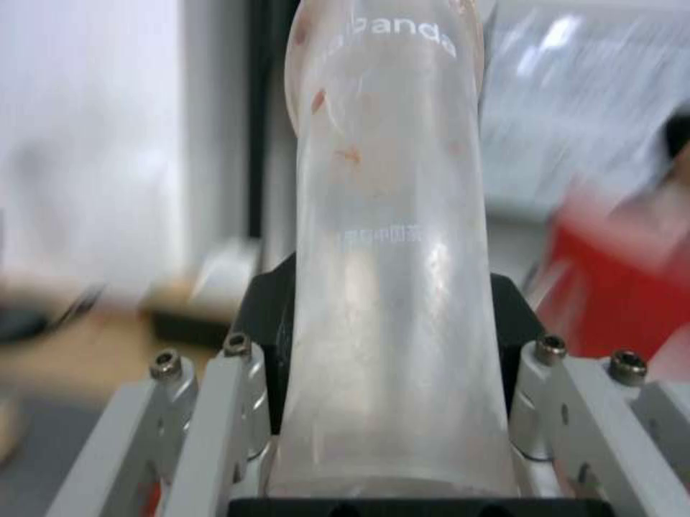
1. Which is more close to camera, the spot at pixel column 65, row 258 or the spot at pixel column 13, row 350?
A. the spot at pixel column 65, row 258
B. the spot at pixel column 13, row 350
B
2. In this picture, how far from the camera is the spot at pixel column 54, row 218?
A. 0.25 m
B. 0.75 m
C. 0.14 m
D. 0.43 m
B
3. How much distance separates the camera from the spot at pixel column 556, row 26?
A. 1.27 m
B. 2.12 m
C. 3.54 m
B
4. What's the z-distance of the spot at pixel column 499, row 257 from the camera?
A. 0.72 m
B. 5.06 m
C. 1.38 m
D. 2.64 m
D
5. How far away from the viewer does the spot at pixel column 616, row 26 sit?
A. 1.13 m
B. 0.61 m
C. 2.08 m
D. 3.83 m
C
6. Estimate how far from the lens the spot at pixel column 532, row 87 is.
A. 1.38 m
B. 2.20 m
B
